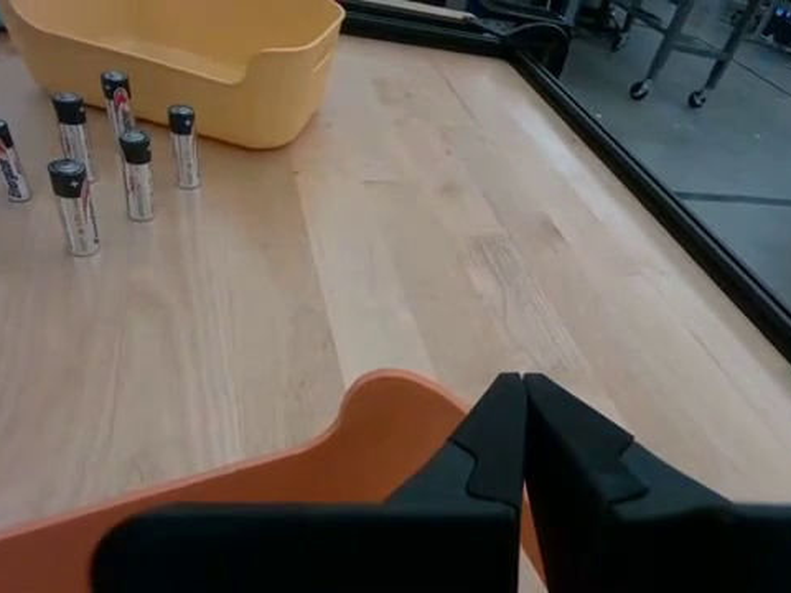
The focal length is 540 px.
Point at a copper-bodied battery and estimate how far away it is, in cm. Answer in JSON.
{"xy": [65, 170], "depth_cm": 23.6}
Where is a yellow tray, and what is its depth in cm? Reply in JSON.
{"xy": [229, 56], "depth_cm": 46.1}
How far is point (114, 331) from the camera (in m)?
0.24
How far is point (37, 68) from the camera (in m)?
0.33
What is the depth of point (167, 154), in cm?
34.5
